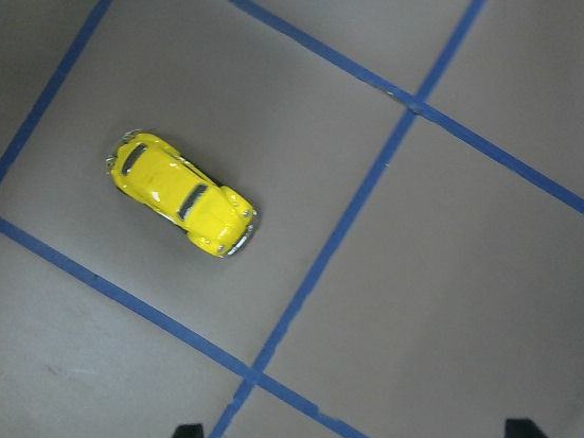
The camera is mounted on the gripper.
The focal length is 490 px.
width of the car in scene: 4.3 cm
the car length estimate: 11.4 cm
